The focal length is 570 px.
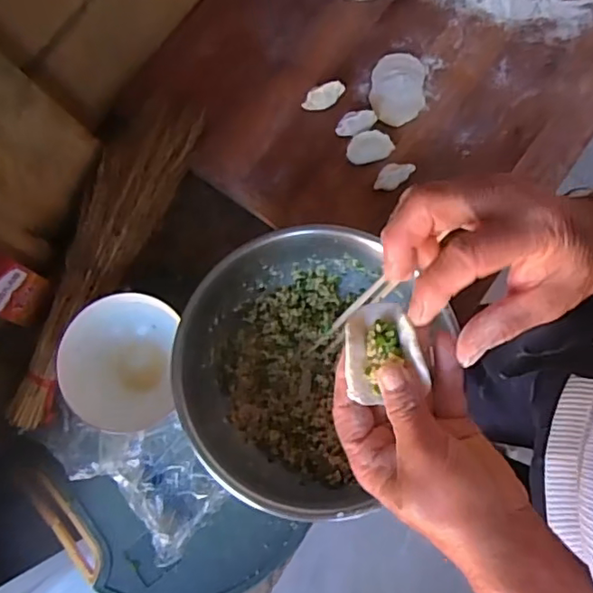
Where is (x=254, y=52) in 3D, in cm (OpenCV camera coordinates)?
(-5.1, -29.3, 68.7)

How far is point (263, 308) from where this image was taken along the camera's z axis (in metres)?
0.640

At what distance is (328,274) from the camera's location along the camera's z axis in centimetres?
63.1

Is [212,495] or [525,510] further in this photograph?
[212,495]

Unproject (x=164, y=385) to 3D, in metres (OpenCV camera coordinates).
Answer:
(-0.146, 0.099, 0.628)

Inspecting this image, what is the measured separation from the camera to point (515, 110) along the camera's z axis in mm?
667

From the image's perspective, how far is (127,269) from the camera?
2.047 feet

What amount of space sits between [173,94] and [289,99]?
0.137 meters

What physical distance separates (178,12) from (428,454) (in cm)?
63.7

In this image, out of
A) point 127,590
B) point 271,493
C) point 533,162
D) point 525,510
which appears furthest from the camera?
point 533,162

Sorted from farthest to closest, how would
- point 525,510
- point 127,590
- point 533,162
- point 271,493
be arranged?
point 533,162
point 127,590
point 271,493
point 525,510

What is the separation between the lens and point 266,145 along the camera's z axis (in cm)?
66.9

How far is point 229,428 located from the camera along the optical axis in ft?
2.000

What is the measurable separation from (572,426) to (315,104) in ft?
1.488

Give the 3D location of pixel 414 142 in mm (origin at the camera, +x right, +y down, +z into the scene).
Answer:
(137, -179, 663)

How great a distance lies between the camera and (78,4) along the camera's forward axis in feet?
1.924

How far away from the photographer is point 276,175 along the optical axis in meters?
0.642

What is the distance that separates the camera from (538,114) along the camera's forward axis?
0.665 metres

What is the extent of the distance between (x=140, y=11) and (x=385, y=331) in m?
0.540

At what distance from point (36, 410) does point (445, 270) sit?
49.9cm

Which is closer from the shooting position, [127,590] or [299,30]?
[127,590]

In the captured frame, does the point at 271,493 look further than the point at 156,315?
No

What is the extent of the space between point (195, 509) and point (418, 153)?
1.535 feet
